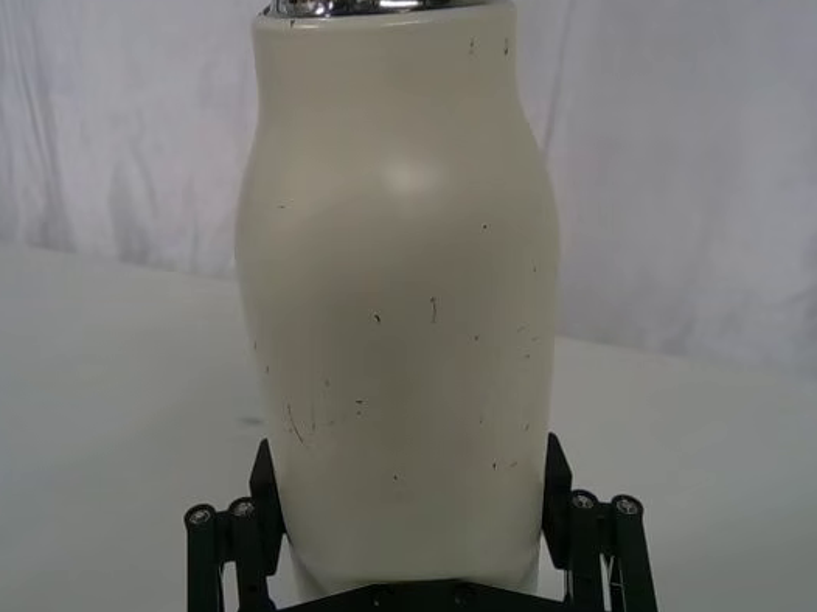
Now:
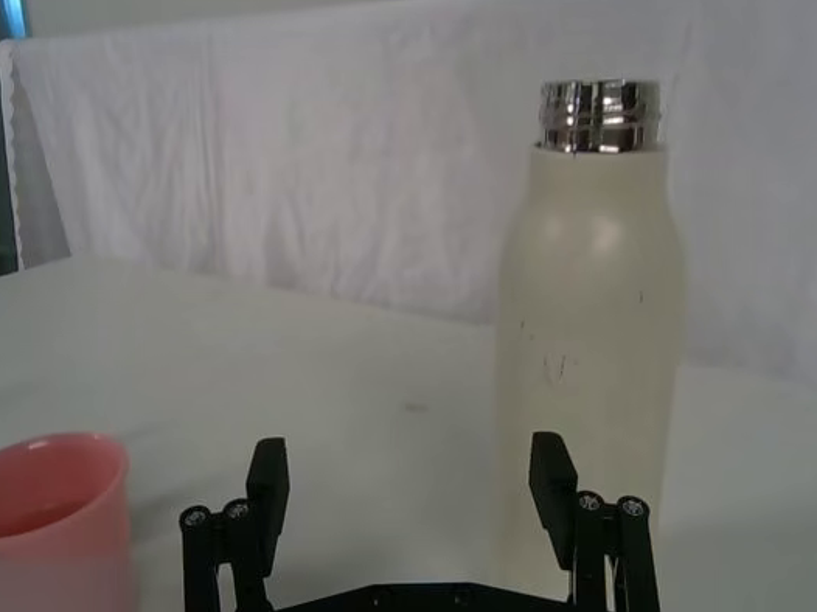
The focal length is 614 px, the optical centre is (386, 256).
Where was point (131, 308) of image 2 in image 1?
out of view
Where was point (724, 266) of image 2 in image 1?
[625, 221]
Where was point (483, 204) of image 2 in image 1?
hidden
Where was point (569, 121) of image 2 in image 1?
moved
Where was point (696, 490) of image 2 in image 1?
hidden
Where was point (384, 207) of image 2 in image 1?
[243, 158]
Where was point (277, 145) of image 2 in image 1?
[113, 84]
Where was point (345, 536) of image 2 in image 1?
out of view
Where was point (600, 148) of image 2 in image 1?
moved
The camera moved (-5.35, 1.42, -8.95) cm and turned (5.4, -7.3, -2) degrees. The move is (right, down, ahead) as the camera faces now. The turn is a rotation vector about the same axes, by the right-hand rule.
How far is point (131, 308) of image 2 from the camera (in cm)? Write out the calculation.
Same point in image 1: out of view, so can't triangulate
Depth ≈ 68.0 cm
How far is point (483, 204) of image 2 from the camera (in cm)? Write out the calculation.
Same point in image 1: hidden, so can't triangulate
Depth ≈ 61.3 cm
